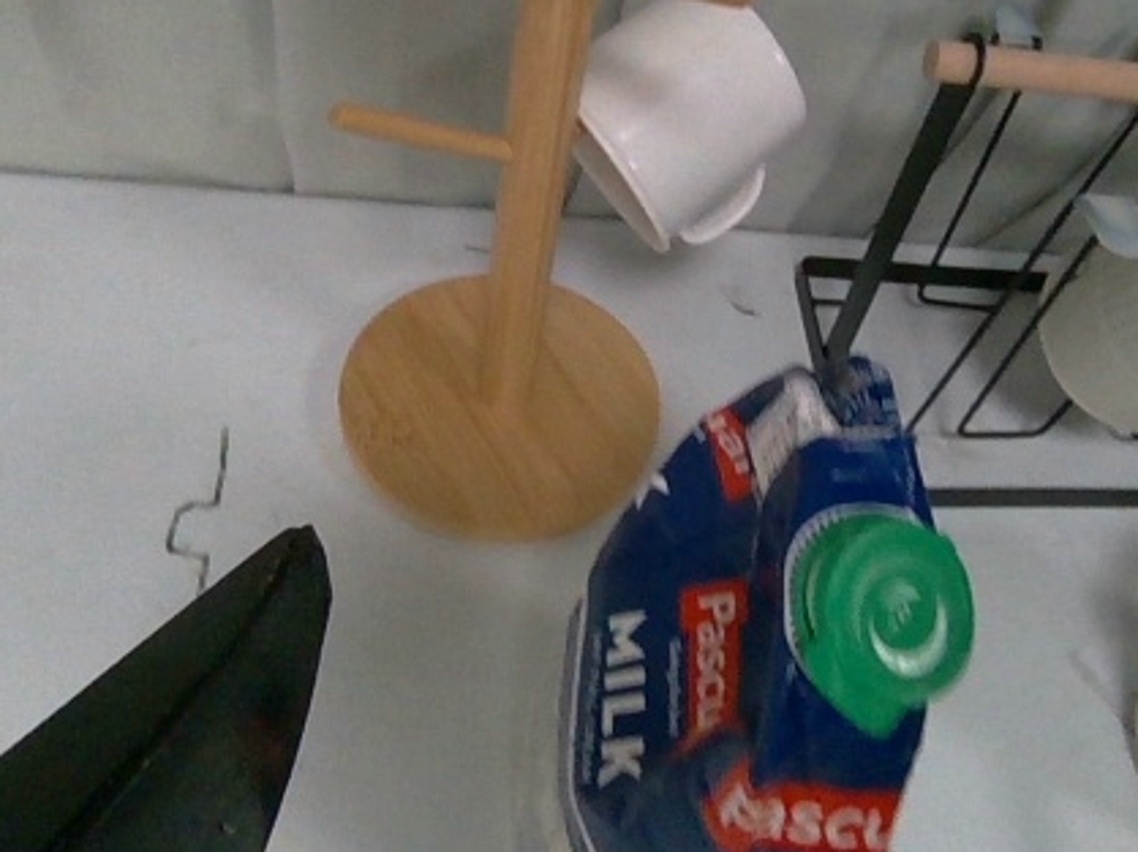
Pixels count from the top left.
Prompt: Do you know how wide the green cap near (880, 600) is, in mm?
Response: Something like 32 mm.

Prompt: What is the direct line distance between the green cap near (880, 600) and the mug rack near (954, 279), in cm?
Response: Estimated: 37.9 cm.

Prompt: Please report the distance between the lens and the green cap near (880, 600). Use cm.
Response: About 17.5 cm from the camera.

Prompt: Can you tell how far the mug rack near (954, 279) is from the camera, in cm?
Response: 53.2 cm from the camera.

